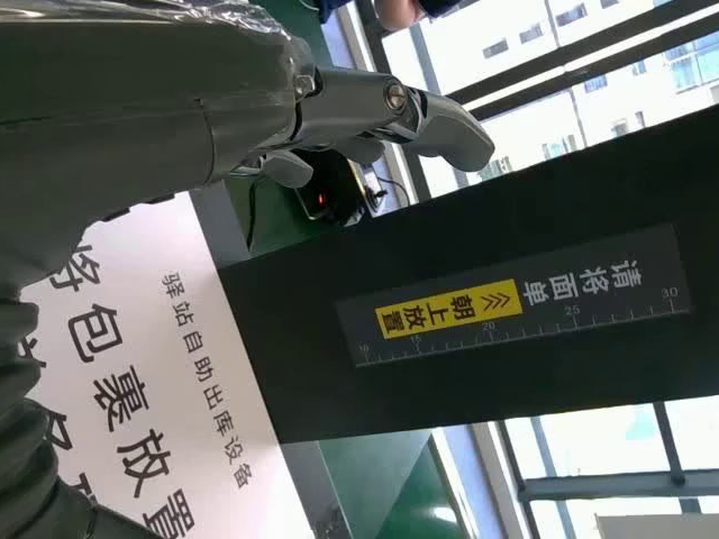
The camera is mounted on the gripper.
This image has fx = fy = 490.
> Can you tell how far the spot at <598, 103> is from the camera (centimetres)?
approximately 304.0 cm
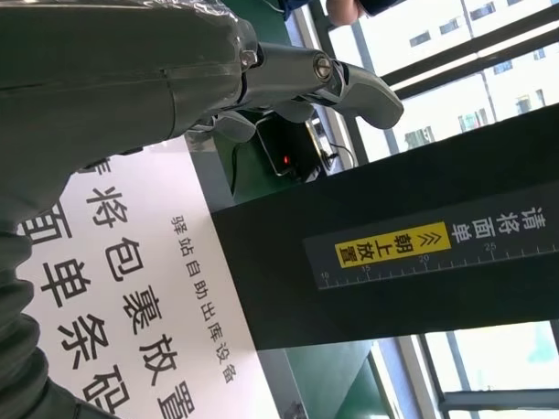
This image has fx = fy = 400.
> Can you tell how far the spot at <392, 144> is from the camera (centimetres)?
approximately 350.8 cm
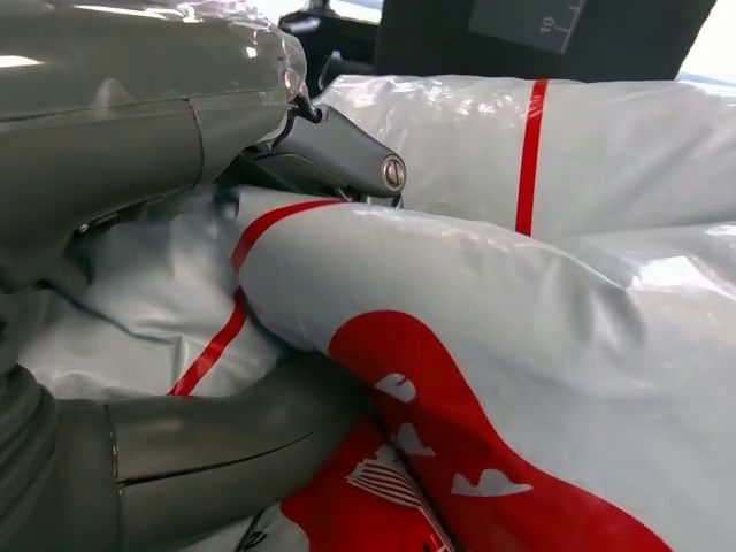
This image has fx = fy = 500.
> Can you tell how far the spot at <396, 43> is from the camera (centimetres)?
approximately 27.0 cm
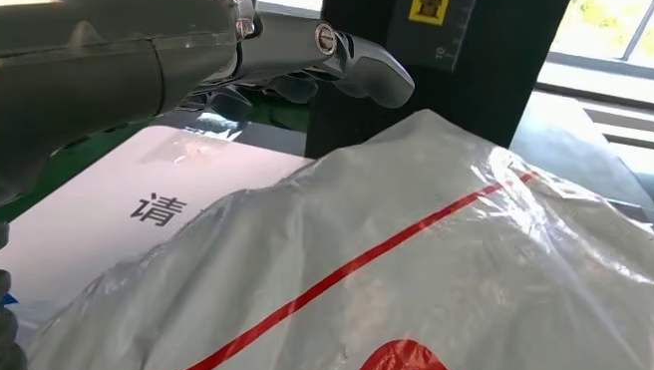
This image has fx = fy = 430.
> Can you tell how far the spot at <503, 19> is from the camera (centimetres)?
approximately 28.2 cm
